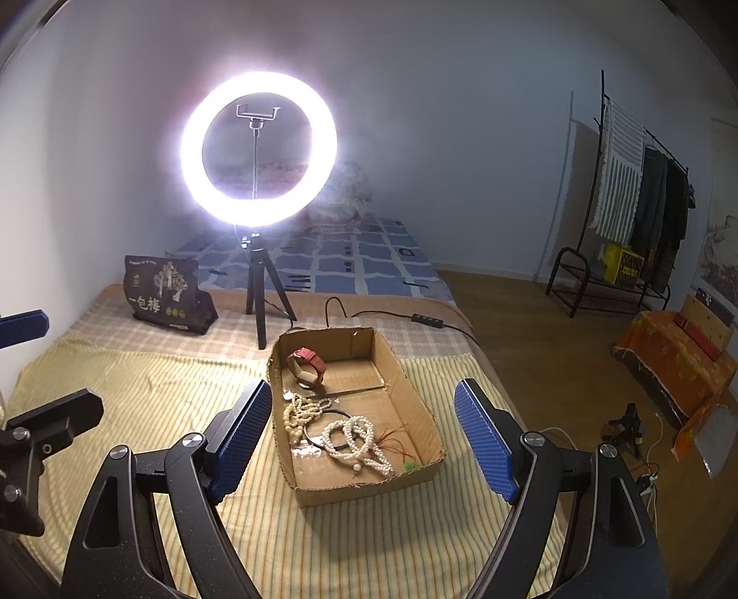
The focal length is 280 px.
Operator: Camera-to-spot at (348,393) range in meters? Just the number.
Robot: 0.41
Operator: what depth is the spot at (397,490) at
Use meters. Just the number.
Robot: 0.28
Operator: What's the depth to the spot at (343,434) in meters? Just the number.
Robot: 0.34
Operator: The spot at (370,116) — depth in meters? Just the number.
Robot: 1.38
